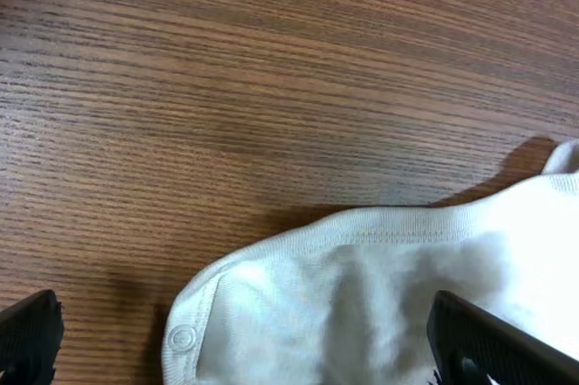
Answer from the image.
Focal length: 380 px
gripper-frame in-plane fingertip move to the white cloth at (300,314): Right: 2.0 centimetres, down: 3.6 centimetres.
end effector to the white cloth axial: 3.3 centimetres.
